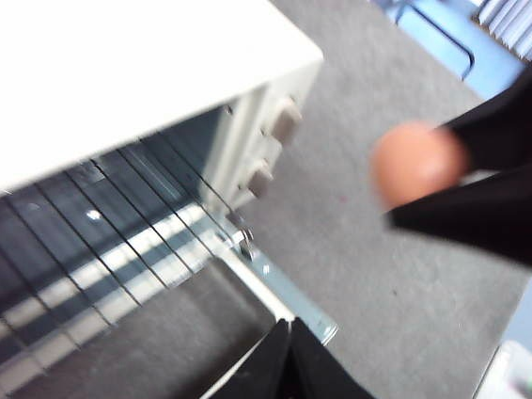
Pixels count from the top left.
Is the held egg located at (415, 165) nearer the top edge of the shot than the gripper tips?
yes
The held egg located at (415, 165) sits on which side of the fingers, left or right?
right
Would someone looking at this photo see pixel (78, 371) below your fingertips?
yes
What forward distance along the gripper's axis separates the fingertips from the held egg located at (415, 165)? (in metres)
approx. 0.076 m
